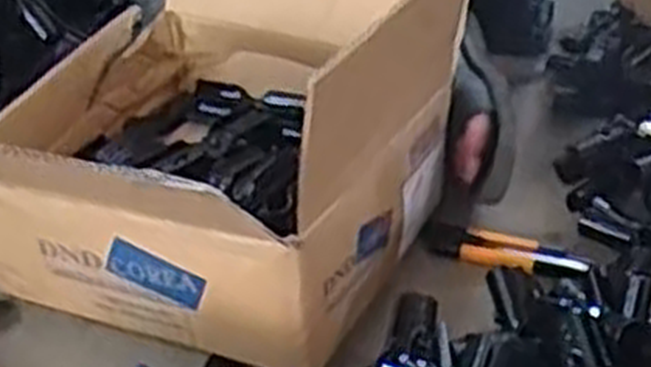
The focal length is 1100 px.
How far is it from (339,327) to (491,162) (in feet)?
0.69

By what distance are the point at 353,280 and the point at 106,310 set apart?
208mm

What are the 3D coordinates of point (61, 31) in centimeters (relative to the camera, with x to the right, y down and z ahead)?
(-26.9, -15.6, 117.3)

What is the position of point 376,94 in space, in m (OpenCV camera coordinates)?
(0.039, -0.067, 0.829)

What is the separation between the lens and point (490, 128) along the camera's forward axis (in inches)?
38.19

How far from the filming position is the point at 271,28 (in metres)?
1.12

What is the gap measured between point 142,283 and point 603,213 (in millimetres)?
422

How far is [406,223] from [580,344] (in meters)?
0.23

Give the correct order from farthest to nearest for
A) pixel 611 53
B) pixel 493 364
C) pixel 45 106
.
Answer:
pixel 611 53 → pixel 45 106 → pixel 493 364

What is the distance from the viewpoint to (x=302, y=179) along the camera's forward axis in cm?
77.0

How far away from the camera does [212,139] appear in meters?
1.03

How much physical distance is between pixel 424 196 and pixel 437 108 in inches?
3.19

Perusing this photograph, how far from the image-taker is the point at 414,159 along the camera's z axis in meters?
0.94

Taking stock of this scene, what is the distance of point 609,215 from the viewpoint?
1.00 metres

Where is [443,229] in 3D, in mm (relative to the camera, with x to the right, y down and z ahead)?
(111, 43, 1026)

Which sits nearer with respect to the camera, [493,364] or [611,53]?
[493,364]

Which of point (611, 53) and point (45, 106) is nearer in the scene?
point (45, 106)

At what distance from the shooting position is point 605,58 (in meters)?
1.16

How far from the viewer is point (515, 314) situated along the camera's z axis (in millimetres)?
877

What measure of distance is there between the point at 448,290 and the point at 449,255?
0.03 m

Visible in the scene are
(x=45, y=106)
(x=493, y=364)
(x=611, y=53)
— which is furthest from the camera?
(x=611, y=53)

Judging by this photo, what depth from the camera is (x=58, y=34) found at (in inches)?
45.98
